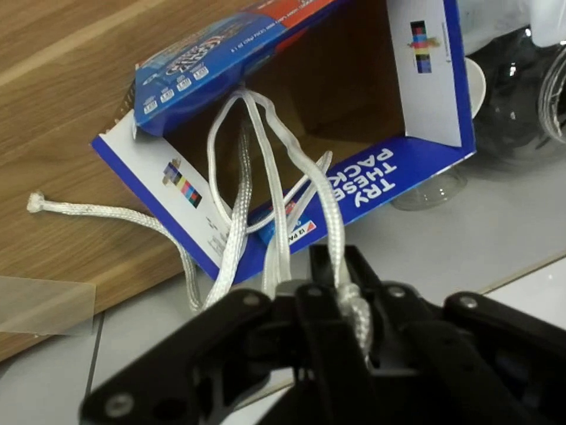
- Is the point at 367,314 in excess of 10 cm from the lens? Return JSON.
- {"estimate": true}
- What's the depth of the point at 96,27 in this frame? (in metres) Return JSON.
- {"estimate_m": 0.460}
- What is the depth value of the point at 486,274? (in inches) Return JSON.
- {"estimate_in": 17.8}
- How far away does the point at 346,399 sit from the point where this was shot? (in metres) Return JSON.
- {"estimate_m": 0.078}
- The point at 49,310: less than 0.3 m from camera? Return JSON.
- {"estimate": false}
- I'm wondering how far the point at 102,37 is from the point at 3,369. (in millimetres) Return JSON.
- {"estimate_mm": 510}
